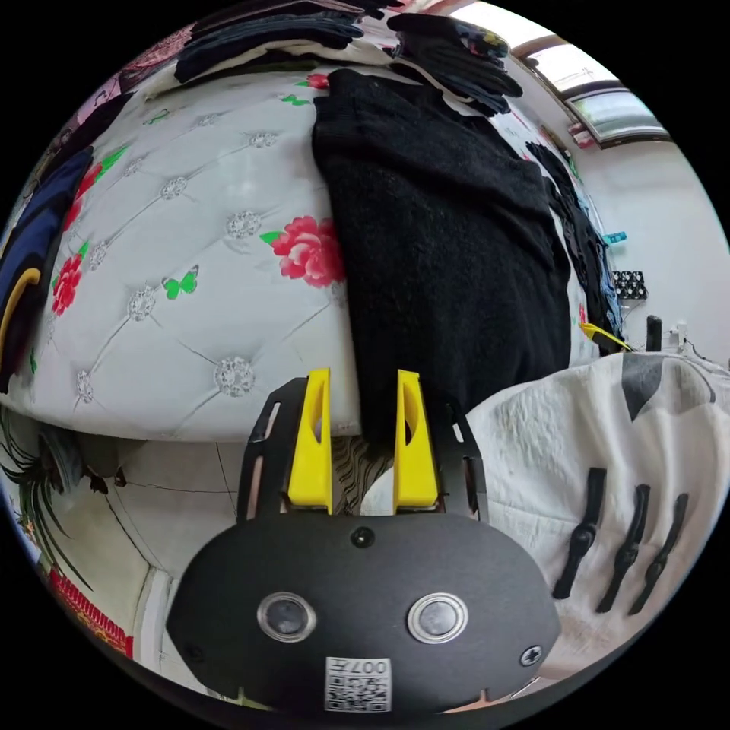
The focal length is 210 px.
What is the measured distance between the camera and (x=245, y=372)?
16.9 centimetres

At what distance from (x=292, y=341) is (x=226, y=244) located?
0.394 ft

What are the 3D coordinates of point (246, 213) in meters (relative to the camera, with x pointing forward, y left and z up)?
(0.161, 0.124, 0.161)

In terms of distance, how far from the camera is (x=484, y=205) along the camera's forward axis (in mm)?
236

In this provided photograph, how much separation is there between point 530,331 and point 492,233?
16.1 cm

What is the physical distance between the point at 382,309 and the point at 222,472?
1185mm

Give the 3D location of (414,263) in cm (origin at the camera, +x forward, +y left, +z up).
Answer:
(18.0, -4.2, 9.9)

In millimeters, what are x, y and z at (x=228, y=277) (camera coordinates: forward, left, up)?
(161, 129, 87)

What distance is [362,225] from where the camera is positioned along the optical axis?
16.8cm

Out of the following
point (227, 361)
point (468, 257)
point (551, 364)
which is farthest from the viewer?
point (551, 364)

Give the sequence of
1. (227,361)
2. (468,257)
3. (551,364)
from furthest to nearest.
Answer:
(551,364) → (468,257) → (227,361)

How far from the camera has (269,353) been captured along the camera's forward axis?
0.176 meters

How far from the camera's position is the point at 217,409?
164 millimetres

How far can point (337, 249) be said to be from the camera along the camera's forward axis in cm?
19.6

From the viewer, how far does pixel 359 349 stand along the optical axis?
0.195 m

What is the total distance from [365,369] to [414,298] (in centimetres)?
7.9

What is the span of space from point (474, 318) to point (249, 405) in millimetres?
249

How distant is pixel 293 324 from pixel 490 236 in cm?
29.8

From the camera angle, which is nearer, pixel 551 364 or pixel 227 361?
pixel 227 361

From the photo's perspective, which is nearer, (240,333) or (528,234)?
(240,333)

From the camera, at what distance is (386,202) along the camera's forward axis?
0.542 ft

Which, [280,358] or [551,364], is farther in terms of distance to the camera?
[551,364]

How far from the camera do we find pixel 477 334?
0.226m
